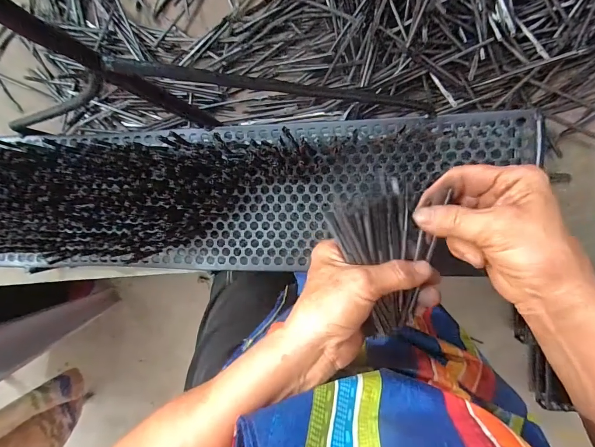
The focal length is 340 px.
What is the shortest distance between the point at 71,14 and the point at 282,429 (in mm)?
506

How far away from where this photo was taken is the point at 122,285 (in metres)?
1.136

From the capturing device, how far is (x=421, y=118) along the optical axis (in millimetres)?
307

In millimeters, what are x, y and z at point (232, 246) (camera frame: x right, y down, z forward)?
(-66, 23, 339)

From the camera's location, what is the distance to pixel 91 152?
0.293 metres

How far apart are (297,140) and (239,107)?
12.7 cm

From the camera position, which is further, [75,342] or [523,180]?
[75,342]

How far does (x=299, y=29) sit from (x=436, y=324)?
0.410 meters

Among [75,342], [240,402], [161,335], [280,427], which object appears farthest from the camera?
[161,335]

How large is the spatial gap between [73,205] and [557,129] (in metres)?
0.493

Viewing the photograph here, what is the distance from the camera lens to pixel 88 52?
6.30 inches

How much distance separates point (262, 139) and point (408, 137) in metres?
0.136

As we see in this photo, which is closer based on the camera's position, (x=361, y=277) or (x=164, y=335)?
(x=361, y=277)

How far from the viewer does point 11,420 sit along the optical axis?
2.073ft

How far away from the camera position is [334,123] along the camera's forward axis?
31.5 cm

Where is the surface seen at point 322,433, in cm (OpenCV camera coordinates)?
(1.6, 13.7, 22.0)

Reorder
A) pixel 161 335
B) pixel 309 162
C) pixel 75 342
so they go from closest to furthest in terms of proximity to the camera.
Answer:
1. pixel 309 162
2. pixel 75 342
3. pixel 161 335

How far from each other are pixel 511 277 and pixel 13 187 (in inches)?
16.58

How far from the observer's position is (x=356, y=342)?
25.4 centimetres

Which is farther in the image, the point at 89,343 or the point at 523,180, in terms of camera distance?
the point at 89,343

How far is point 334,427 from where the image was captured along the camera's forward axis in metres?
0.229

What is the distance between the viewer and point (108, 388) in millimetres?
1137

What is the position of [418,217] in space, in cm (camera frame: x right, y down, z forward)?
(8.9, -0.4, 25.4)
